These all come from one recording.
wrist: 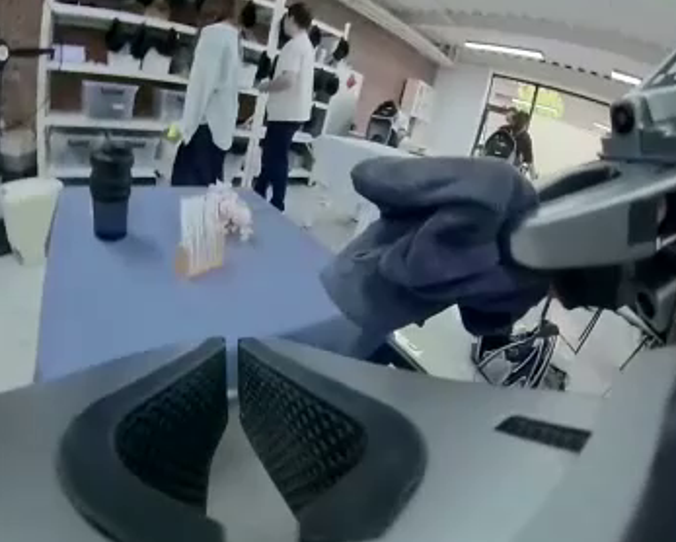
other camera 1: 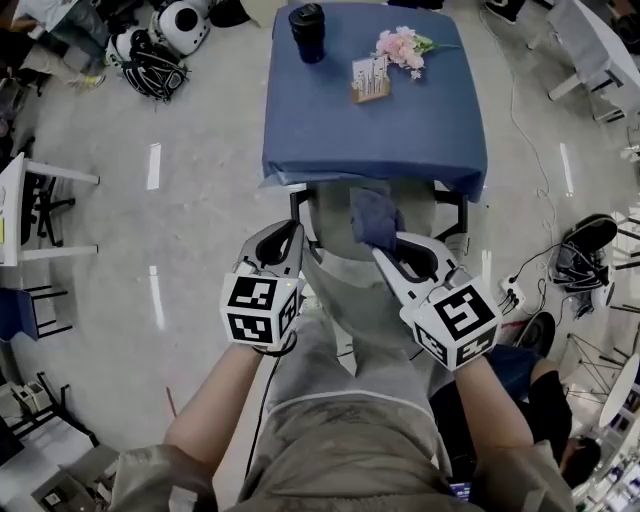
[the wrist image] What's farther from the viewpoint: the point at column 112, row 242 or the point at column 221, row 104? The point at column 221, row 104.
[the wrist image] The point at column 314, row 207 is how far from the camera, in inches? 122.3 in.
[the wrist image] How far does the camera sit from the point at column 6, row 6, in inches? 26.8 in.
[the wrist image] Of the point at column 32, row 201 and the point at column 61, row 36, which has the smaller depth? The point at column 32, row 201.
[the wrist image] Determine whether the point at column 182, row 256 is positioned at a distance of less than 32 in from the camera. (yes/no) Yes.
